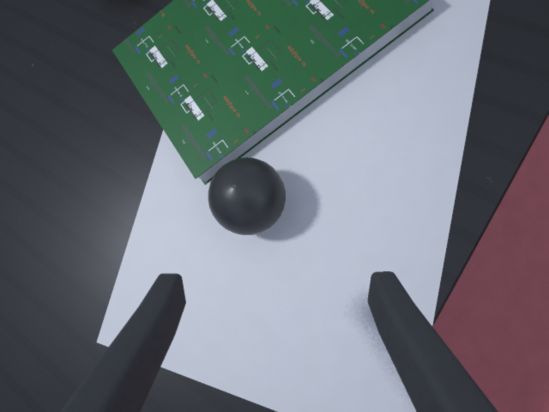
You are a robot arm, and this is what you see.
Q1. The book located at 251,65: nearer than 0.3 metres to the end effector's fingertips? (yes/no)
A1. yes

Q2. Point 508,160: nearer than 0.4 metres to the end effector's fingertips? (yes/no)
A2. yes

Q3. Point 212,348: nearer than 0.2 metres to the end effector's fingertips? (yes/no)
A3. yes

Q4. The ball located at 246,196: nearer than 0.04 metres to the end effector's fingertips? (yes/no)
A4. no

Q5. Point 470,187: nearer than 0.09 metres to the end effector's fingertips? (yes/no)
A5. no

